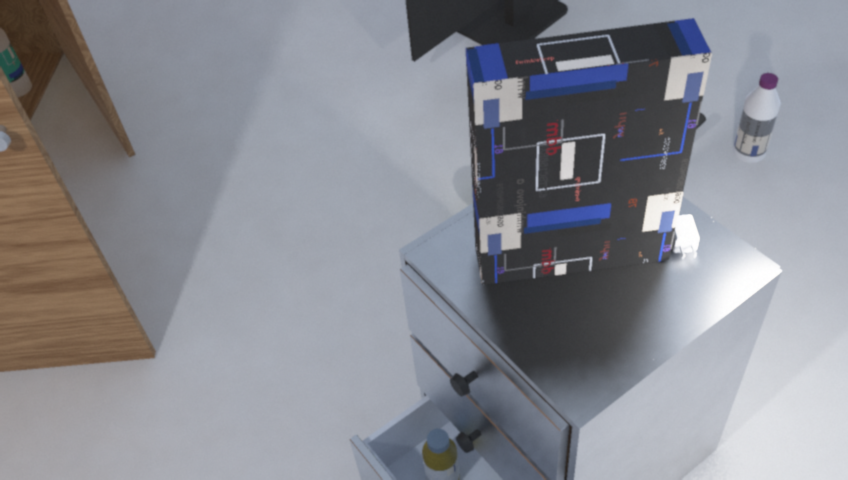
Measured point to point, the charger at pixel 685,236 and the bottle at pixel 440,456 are 0.45 m apart.
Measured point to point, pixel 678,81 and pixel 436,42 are 1.08 m apart.
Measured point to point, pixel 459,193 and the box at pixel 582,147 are 0.82 m apart.
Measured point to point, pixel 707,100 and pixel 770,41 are 0.24 m apart.
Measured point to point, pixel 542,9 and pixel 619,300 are 1.17 m apart.
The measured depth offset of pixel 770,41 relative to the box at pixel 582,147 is 1.03 m.
